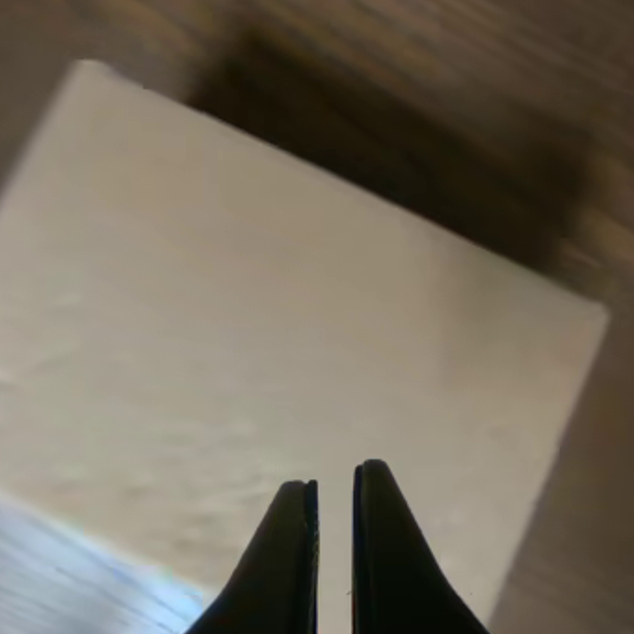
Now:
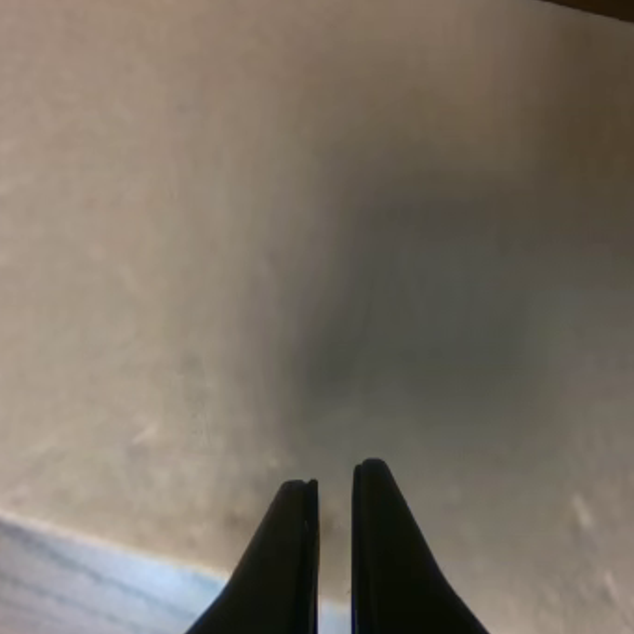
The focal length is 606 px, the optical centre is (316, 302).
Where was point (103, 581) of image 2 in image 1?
[68, 542]
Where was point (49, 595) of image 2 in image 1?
[22, 546]
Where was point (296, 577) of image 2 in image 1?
on the gripper
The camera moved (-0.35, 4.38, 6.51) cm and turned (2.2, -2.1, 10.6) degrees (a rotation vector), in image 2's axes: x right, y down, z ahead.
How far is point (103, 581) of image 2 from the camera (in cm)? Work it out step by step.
Match in image 1: (68, 542)
Lens distortion: small
Without the rotation = (68, 542) rotated by (-2.2, 2.1, -10.6) degrees = (140, 606)
Parallax in x = 140 - 103 = 37 px
Pixels from centre = 140 - 316 = -176 px
Depth = (focal length · move right - pixels from centre · move ahead) / parallax = (606 · (-0.35) - (-176) · 6.51) / 37 = (-212.1 - (-1145.76)) / 37 = 933.66 / 37 = 25.2 cm
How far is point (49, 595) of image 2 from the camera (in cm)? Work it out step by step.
Match in image 1: (22, 546)
Lens distortion: small
Without the rotation = (22, 546) rotated by (-2.2, 2.1, -10.6) degrees = (96, 618)
Parallax in x = 96 - 49 = 47 px
Pixels from centre = 96 - 316 = -220 px
Depth = (focal length · move right - pixels from centre · move ahead) / parallax = (606 · (-0.35) - (-220) · 6.51) / 47 = (-212.1 - (-1432.2)) / 47 = 1220.1 / 47 = 26.0 cm
